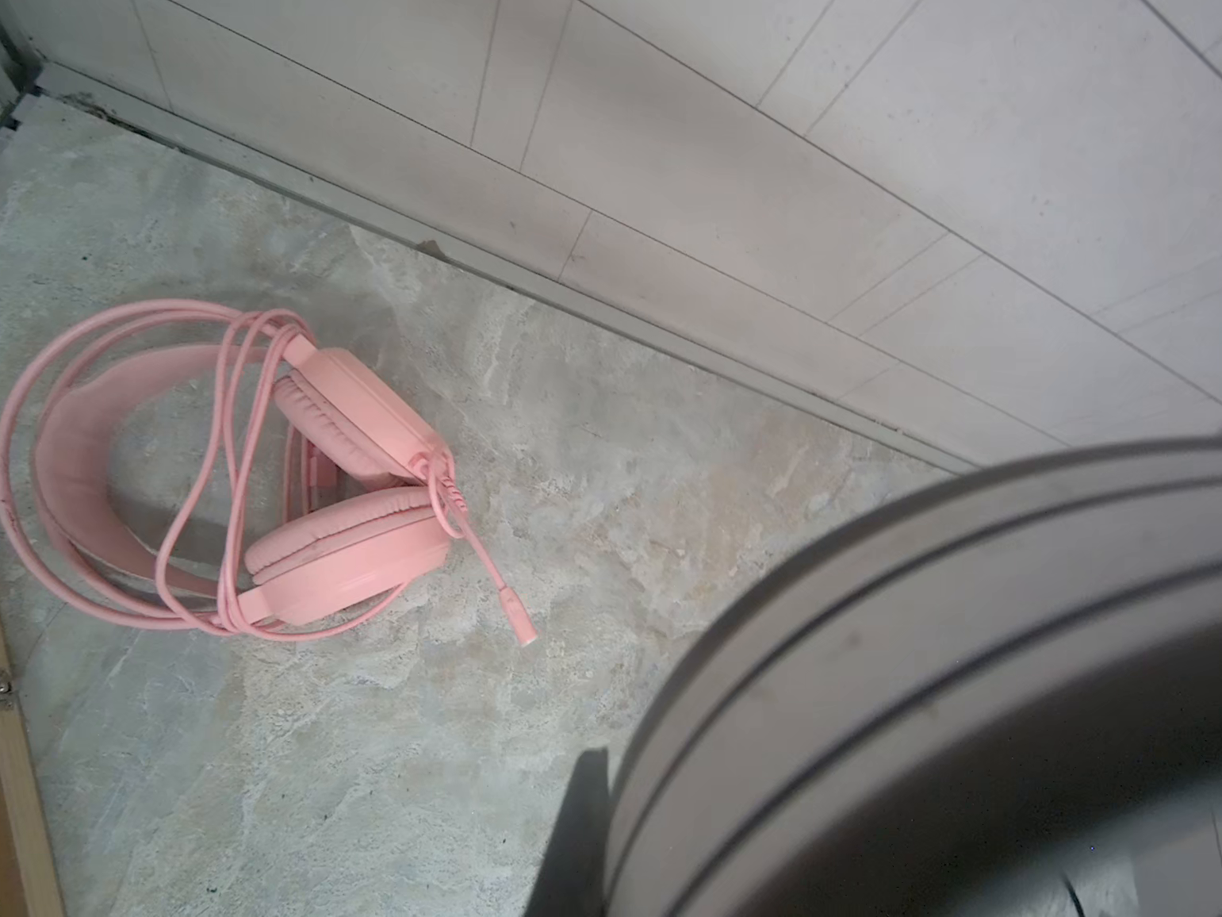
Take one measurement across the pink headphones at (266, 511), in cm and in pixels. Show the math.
True span ≈ 17.6 cm
Endpoints: (257, 634), (282, 309)
Span in the image = √((282 − 257)² + (634 − 309)²) = 326 px
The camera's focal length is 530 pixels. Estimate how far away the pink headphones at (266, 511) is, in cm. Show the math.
Distance from the camera = focal length × true span / span in the image = 530 × 17.6 / 326 = 28.6 cm
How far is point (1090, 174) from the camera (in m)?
0.332
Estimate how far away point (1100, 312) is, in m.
0.430
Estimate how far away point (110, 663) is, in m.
0.295
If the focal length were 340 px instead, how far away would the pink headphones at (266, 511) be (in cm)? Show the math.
Distance from the camera = focal length × true span / span in the image = 340 × 17.6 / 326 = 18.4 cm
